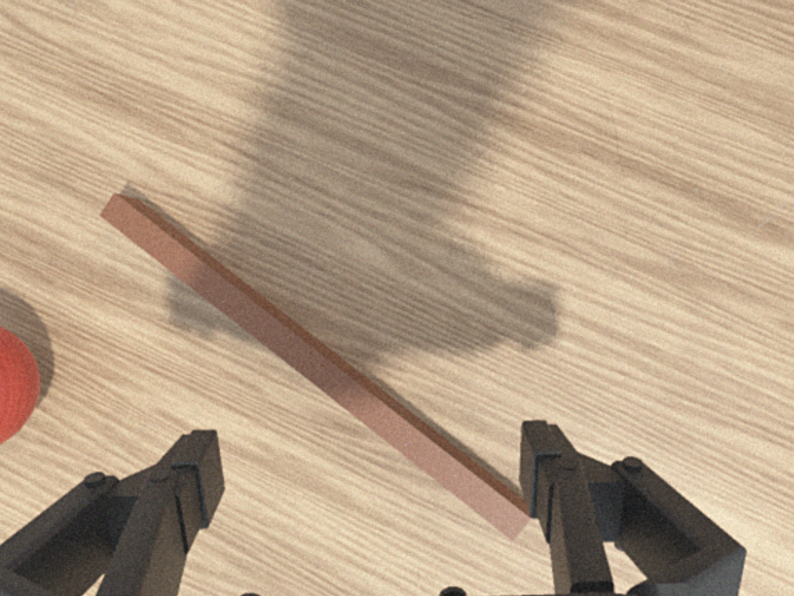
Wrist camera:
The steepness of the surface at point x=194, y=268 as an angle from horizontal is 0 deg.
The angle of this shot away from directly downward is 9 deg.
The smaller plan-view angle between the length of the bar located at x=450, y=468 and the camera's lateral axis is 37 deg.
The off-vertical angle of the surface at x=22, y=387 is 1 deg.
